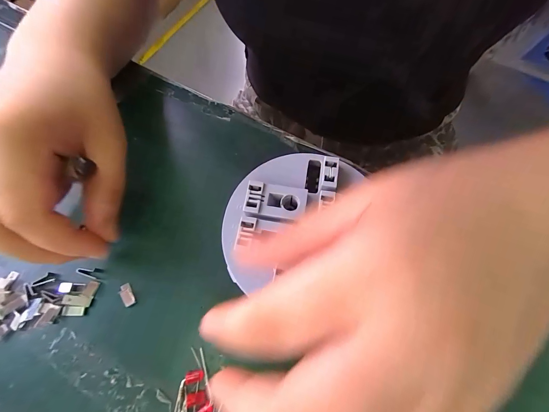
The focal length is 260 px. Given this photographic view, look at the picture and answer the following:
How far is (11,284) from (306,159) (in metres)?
0.206

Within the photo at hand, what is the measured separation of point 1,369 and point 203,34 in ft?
4.356

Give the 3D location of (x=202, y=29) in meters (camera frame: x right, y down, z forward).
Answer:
(-0.318, -0.779, 1.139)

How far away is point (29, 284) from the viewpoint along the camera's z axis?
16.1 cm

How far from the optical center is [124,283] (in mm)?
164

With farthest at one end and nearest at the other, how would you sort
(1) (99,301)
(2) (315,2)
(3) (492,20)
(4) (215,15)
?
(4) (215,15) → (2) (315,2) → (3) (492,20) → (1) (99,301)

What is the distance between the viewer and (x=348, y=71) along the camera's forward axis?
288 millimetres

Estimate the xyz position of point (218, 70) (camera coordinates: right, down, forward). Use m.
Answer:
(-0.277, -0.670, 1.274)

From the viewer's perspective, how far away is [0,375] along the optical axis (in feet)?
0.487

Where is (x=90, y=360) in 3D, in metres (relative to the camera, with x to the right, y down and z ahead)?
(-0.106, 0.089, 0.149)

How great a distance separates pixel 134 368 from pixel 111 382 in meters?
0.013

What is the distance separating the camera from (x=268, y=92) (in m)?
0.326

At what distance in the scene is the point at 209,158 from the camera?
197 mm

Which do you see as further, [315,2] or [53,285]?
[315,2]

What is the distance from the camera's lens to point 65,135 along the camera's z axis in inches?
5.16

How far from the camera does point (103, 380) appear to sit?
0.477 feet

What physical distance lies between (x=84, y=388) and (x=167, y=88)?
0.215 m

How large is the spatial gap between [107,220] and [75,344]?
0.075 meters

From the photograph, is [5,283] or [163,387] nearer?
[163,387]

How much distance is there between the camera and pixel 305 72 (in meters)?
0.305

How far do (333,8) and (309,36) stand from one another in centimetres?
3.4

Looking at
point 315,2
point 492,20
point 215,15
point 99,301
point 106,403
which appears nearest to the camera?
point 106,403
